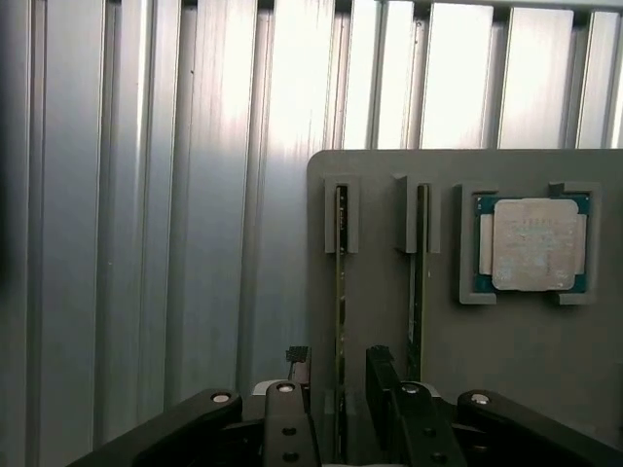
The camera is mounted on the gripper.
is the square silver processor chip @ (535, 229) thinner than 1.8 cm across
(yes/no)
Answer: No
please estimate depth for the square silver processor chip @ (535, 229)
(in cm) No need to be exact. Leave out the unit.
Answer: 18
